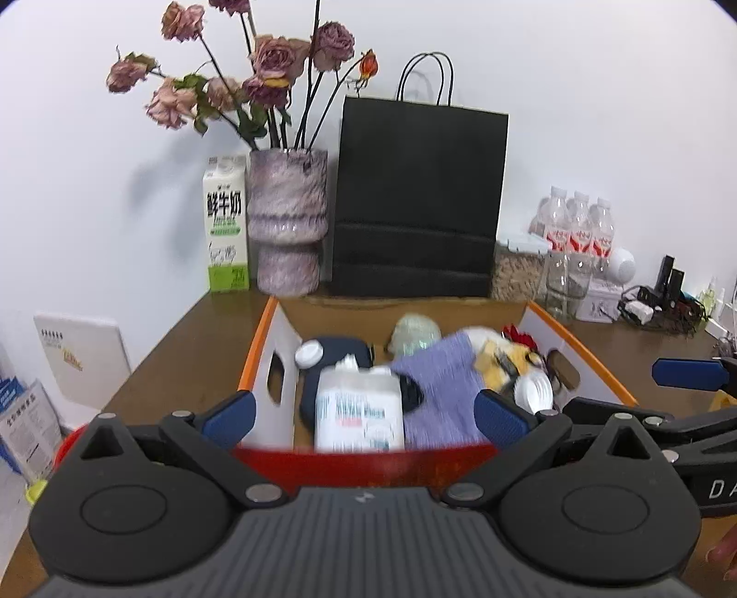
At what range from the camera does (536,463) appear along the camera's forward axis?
0.069 metres

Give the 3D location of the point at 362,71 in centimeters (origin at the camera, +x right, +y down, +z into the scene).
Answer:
(-0.4, -27.8, 33.4)

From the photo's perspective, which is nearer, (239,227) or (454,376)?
(454,376)

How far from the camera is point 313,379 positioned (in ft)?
1.071

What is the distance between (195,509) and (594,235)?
0.747 meters

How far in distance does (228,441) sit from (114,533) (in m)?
0.079

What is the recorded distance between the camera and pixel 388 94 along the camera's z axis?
522mm

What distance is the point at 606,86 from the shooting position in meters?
0.473

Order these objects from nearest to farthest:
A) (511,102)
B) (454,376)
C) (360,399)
(360,399)
(454,376)
(511,102)

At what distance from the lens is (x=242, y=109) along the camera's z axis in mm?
434

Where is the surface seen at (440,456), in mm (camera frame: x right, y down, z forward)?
(47, 94, 200)

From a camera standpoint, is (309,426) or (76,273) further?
(76,273)

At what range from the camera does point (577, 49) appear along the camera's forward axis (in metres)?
0.446

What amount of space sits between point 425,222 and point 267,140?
0.286 m

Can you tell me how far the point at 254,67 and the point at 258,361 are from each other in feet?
1.146

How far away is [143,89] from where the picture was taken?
1.636 feet

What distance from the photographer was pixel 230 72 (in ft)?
1.627

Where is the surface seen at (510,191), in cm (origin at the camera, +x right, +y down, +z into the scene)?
(27.7, -22.3, 59.3)

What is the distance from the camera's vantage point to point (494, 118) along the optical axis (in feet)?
1.421

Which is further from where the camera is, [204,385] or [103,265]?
[103,265]

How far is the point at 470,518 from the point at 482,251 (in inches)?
20.33

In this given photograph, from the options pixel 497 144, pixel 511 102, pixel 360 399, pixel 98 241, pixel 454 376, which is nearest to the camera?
pixel 360 399

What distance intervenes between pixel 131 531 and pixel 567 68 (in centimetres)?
80.2
